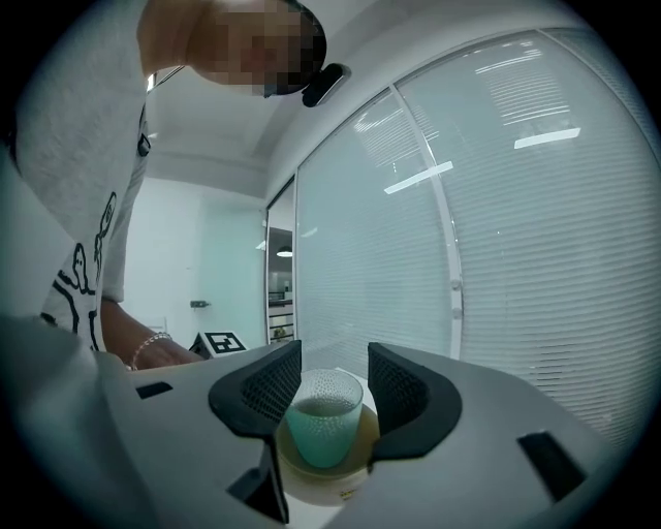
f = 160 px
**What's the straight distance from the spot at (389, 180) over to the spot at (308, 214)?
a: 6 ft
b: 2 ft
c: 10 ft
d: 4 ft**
b: 2 ft

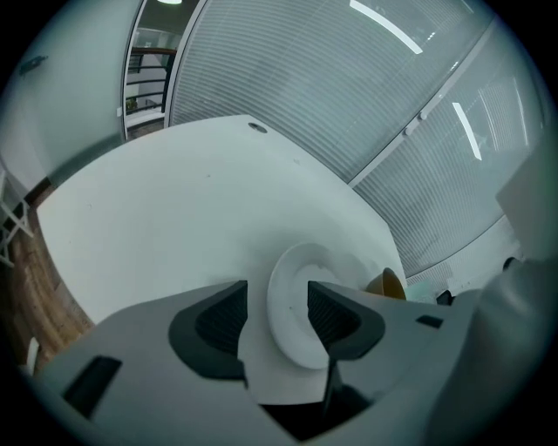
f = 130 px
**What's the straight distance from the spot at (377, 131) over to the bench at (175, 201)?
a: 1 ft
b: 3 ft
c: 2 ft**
c: 2 ft

